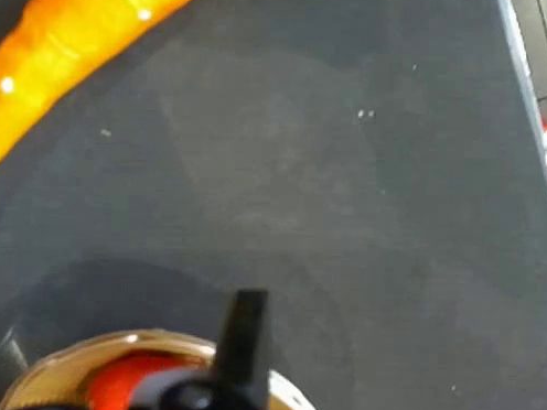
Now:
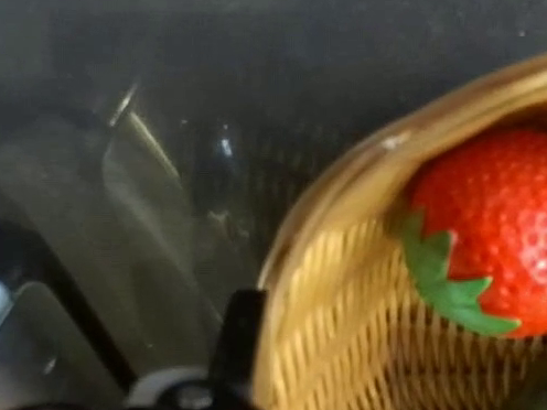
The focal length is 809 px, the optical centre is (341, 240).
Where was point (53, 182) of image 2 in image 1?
out of view
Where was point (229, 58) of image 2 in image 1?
[41, 343]
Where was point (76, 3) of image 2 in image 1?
out of view
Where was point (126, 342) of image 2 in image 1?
out of view
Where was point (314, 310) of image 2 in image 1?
out of view
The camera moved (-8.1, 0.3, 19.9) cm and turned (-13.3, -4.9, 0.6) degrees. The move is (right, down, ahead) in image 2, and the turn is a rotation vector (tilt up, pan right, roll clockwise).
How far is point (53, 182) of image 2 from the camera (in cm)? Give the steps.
Match in image 1: out of view, so can't triangulate
Estimated depth: about 22.2 cm
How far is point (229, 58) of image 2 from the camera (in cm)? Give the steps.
Match in image 1: (41, 343)
Lens distortion: small
Corrected for the turn = (41, 343) rotated by (13.3, 4.9, -0.6) degrees = (119, 157)
Parallax in x = 119 - 229 = -110 px
Pixels from centre = 119 - 341 = -222 px
Depth = (focal length * move right - pixels from centre * move ahead) / parallax = (809 * (-8.1) - (-222) * 19.9) / (-110) = (-6552.9 - (-4417.8)) / (-110) = -2135.1 / (-110) = 19.4 cm
